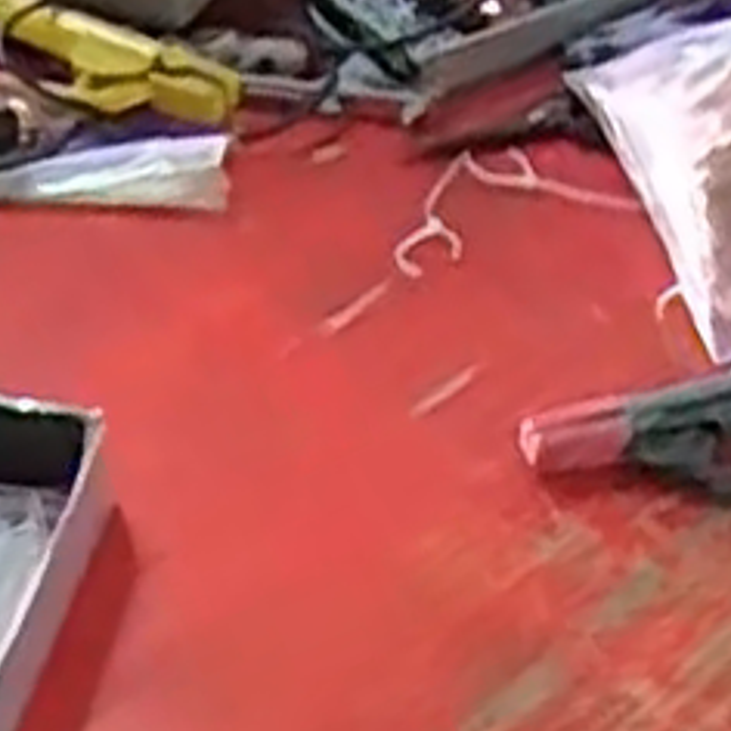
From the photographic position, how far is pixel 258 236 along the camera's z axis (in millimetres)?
1238

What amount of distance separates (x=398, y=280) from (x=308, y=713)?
36.3cm

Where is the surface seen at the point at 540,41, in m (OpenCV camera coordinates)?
(0.127, -0.236, 1.400)

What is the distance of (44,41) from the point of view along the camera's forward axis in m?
1.370

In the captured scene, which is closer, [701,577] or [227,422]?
[701,577]

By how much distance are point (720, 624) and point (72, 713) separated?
344mm

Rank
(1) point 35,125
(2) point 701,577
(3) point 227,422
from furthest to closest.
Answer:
(1) point 35,125
(3) point 227,422
(2) point 701,577

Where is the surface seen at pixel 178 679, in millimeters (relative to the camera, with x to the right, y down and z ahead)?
(-99, 167, 970)

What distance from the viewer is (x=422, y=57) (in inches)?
54.29

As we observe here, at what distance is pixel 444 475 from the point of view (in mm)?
1078

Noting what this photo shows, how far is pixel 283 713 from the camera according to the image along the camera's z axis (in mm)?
944

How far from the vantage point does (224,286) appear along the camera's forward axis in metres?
1.207

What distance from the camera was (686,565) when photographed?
1021 millimetres

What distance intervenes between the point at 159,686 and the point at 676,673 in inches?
10.62

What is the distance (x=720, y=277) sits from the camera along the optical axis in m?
1.143

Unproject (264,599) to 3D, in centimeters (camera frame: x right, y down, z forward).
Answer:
(-5.5, 12.9, 101.3)

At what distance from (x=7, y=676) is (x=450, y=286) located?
44.1 cm

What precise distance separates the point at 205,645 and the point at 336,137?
1.575 ft

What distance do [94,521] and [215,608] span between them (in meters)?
0.085

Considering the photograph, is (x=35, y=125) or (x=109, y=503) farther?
(x=35, y=125)

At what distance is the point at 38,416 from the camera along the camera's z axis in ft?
3.395

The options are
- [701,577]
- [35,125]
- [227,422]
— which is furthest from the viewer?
[35,125]
